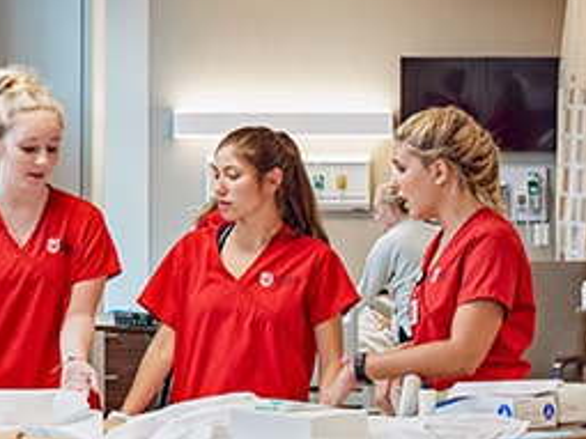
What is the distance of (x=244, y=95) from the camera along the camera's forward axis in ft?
40.0

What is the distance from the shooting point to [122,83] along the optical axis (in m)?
12.2

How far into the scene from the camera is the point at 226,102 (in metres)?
12.2

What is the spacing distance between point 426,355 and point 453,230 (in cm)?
31

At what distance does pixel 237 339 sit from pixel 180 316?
0.17 meters

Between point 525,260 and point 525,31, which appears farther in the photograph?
point 525,31

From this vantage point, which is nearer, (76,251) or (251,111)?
(76,251)

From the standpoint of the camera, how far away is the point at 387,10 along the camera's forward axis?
12161 mm

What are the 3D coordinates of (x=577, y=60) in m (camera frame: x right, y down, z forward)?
(1.64, -0.92, 11.61)

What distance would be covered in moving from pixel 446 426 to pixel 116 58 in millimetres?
8646

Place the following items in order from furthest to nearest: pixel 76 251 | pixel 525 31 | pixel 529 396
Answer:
pixel 525 31, pixel 76 251, pixel 529 396

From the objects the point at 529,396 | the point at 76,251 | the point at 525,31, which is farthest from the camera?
the point at 525,31

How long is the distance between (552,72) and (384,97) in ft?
3.33

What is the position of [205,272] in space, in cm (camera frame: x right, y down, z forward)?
(-20, 12, 455)

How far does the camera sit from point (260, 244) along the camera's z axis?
455 centimetres

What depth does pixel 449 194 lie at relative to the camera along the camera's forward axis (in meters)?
4.31

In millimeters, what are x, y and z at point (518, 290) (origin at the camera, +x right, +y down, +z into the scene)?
(474, 150, 4221)

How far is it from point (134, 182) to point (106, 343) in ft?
7.28

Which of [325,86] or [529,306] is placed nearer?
[529,306]

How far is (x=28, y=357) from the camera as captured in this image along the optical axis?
486 cm

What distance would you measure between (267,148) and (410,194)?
378mm

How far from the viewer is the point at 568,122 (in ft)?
38.2

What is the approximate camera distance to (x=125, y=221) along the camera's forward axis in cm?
1222
